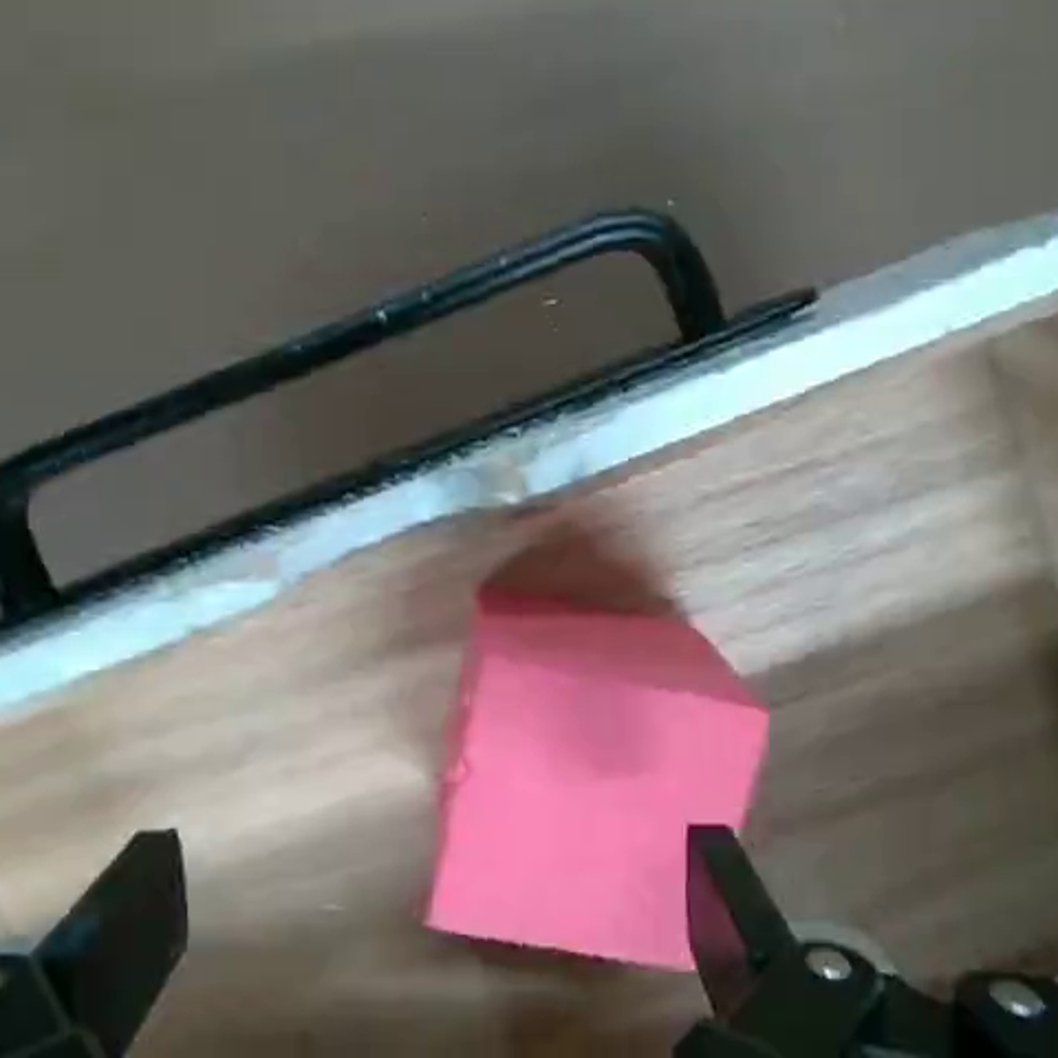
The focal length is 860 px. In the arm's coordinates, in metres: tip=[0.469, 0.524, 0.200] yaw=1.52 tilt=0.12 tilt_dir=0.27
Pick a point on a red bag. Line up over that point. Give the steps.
Red bag: pixel (587, 763)
Spot straight below the gripper: (444, 783)
Offset right in the image ≈ 0.029 m
Offset up in the image ≈ 0.004 m
Image right, in the arm's axes = (cos(yaw), sin(yaw)) = (cos(1.52), sin(1.52)) = (0.051, 0.999)
Image up, in the arm's axes = (-sin(yaw), cos(yaw)) = (-0.999, 0.051)
Move = offset right × image right + offset up × image up = 0.029 × (0.051, 0.999) + 0.004 × (-0.999, 0.051) = (-0.003, 0.029) m
Goal = tip + move = (0.469, 0.524) + (-0.003, 0.029) = (0.466, 0.553) m
Length of the move = √((-0.003)² + 0.029²) = 0.029 m
Lined up to begin with (within 0.02 m)? 0.029 ≥ 0.02, so no
